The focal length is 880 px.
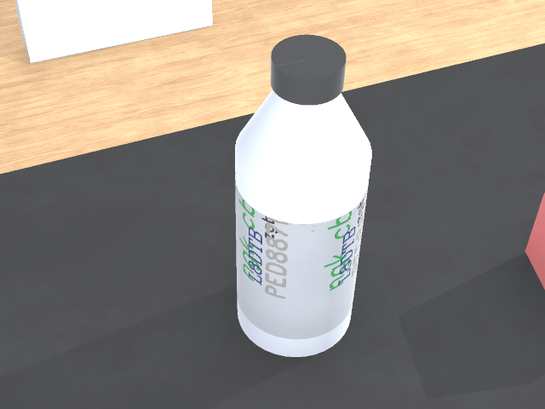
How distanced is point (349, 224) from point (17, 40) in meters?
1.471

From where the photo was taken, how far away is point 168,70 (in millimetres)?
1660

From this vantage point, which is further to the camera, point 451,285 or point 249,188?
point 451,285

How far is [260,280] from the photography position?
1.350 feet

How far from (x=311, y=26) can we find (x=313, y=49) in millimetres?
1450

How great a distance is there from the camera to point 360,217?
0.396m

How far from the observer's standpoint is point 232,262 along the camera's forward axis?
1.602 feet

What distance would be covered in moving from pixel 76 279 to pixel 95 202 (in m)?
0.059

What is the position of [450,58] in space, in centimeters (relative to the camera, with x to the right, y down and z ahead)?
(34.5, -28.2, 170.4)

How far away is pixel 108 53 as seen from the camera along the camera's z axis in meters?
1.695

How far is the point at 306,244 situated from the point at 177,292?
0.113 meters

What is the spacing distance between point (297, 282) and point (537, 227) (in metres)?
0.153

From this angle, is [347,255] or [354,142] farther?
[347,255]

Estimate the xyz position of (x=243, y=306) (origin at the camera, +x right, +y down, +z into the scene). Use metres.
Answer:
(-0.014, 0.051, 0.439)

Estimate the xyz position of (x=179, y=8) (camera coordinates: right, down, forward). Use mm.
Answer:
(-180, -380, 1705)

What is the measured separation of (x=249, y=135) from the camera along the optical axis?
374 millimetres

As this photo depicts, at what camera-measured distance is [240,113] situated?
1573 millimetres

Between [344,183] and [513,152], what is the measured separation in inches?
8.94

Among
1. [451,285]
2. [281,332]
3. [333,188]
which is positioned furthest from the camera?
[451,285]

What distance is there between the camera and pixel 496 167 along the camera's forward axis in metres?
0.548

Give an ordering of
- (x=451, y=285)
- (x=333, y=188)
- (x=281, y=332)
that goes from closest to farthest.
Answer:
(x=333, y=188) < (x=281, y=332) < (x=451, y=285)

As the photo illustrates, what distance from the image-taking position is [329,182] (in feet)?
1.196
